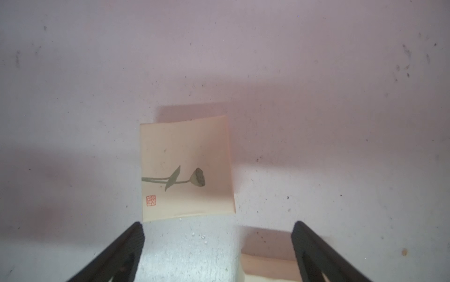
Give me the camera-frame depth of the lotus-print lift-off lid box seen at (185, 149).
15.5 centimetres
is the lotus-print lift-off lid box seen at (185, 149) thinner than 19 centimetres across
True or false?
True
